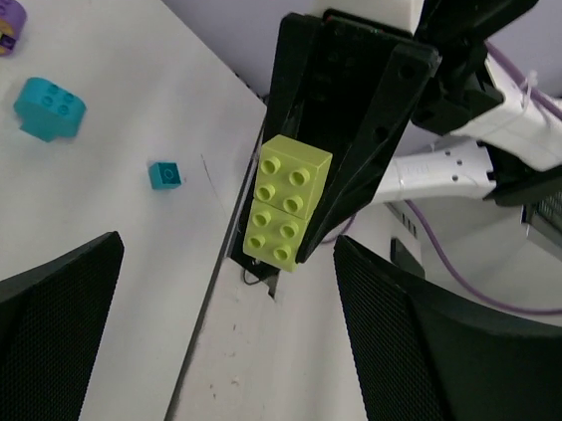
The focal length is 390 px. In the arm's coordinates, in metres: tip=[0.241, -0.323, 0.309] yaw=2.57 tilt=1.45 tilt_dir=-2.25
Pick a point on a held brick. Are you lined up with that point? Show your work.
Held brick: pixel (288, 202)
Spot straight below the gripper: (11, 339)
Gap right in the picture ~ 0.042 m
Gap up in the picture ~ 0.036 m
Picture right, in the arm's axes = (cos(yaw), sin(yaw)) = (cos(2.57), sin(2.57)) = (-0.841, 0.541)
Picture up, in the arm's axes = (-sin(yaw), cos(yaw)) = (-0.541, -0.841)
Move = gap right * picture right + gap up * picture up = 0.042 * (-0.841, 0.541) + 0.036 * (-0.541, -0.841) = (-0.055, -0.008) m
New position = tip + move = (0.241, -0.323) + (-0.055, -0.008) = (0.186, -0.331) m
Length of the move = sqrt((-0.055)**2 + (-0.008)**2) = 0.056 m
Lined up (within 0.02 m)? 0.056 >= 0.02, so no
